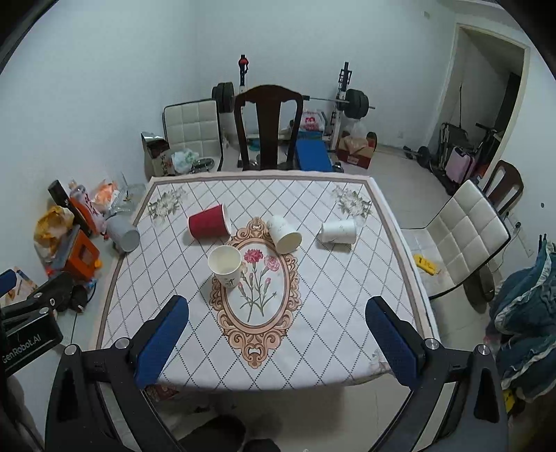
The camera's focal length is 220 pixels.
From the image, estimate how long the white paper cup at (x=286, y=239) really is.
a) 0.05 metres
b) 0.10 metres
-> b
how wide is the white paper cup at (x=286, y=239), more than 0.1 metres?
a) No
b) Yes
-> a
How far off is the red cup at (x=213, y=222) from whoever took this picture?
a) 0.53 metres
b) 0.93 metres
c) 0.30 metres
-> a
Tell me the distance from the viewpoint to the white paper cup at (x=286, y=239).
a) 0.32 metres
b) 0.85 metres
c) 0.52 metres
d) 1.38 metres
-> c
